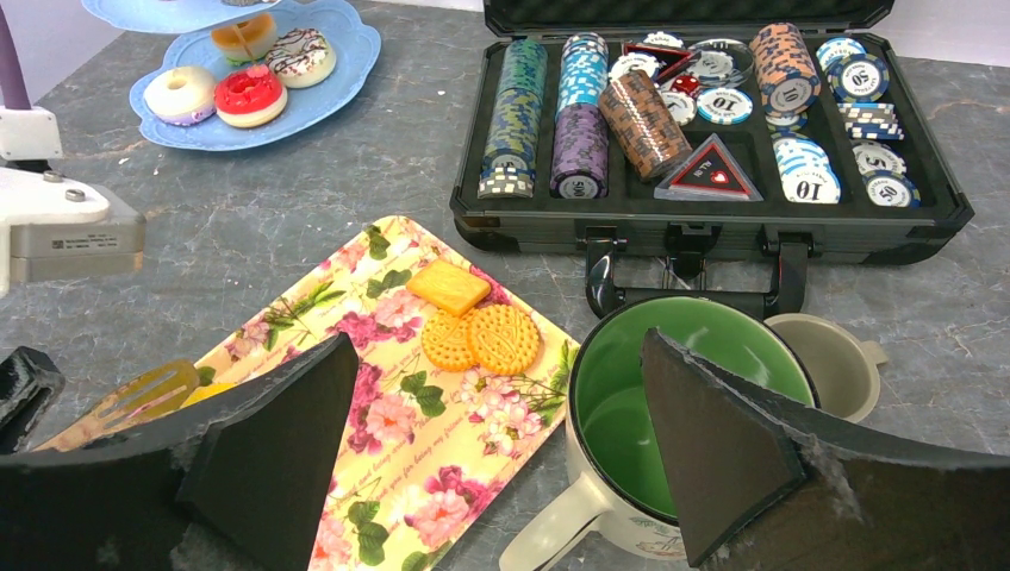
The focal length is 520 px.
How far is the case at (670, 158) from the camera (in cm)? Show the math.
Actual span ≈ 33.0 cm
Opposite edges: (462, 158), (942, 158)
Span in pixels = 942 − 462 = 480 px
Depth = focal length × actual span / span in pixels = 520 × 33.0 / 480 = 35.8 cm
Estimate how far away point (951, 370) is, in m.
0.315
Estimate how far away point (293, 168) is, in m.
0.477
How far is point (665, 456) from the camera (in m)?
0.127
